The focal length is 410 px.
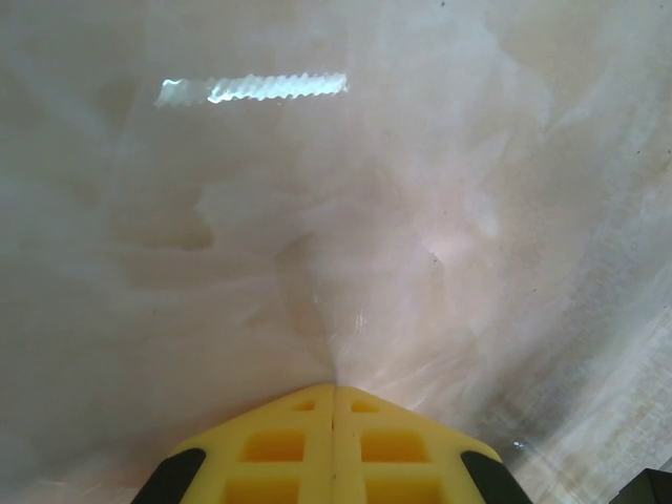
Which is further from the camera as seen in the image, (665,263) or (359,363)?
(665,263)

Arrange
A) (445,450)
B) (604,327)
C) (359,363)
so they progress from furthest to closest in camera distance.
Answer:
1. (604,327)
2. (359,363)
3. (445,450)

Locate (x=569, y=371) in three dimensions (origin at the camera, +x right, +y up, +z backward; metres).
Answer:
(0.099, -0.047, -0.168)

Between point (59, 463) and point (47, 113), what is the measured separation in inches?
2.11

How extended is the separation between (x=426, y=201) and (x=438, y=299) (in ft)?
0.091

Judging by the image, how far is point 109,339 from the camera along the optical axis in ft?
0.199

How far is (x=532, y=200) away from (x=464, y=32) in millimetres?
49

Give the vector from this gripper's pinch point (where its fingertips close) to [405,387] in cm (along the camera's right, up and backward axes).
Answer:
(1.9, 0.0, -1.5)

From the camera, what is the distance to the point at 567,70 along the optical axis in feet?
0.293

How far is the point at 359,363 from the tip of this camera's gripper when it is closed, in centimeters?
1.1

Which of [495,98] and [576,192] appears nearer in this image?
[495,98]

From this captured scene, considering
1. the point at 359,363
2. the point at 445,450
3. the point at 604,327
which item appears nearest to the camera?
the point at 445,450

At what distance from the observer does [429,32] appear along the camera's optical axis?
0.067 m

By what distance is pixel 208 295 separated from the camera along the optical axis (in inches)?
2.61

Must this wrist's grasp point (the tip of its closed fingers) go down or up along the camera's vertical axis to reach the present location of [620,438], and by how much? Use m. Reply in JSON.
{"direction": "down", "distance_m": 0.087}

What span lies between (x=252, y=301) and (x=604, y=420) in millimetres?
245

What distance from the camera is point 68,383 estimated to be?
60mm

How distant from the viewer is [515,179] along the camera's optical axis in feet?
0.313

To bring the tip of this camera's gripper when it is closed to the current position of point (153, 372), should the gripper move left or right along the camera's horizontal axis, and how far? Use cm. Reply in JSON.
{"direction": "left", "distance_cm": 2.9}

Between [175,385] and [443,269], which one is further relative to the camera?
[443,269]

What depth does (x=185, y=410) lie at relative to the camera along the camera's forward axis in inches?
2.90

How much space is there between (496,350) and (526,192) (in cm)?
5.1

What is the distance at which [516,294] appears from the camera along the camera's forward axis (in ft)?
0.387

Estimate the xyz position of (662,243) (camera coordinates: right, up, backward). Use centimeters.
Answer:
(13.2, 0.5, -16.2)

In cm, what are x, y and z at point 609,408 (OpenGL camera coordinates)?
(15.5, -8.5, -22.6)

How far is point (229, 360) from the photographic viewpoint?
2.92 inches
